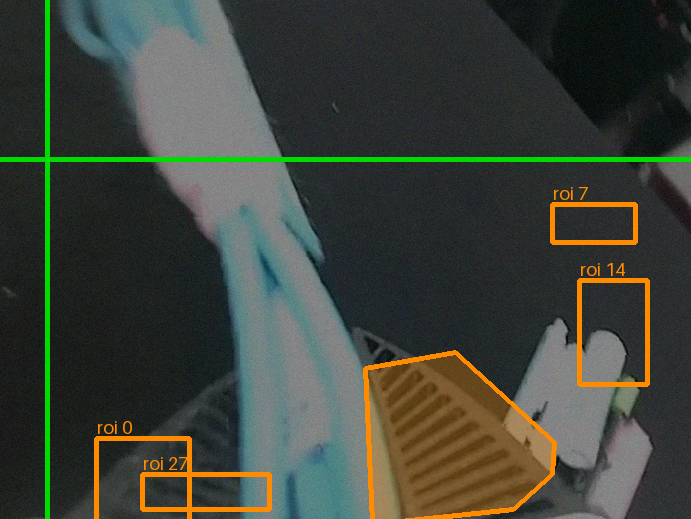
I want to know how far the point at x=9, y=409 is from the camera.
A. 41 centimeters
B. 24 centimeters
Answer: B
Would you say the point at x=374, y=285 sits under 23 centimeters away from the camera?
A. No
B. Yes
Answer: A
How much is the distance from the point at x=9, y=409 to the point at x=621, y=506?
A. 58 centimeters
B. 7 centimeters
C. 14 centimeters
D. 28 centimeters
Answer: D
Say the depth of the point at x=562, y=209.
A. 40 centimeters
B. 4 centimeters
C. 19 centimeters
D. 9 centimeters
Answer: A
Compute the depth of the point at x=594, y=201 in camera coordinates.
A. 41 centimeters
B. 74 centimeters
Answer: A
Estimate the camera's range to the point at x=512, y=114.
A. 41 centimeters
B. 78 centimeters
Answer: A
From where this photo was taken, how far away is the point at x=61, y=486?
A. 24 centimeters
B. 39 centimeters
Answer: A
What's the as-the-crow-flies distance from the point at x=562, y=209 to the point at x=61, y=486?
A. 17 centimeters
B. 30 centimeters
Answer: B
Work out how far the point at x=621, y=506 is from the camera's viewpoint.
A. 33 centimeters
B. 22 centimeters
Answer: A
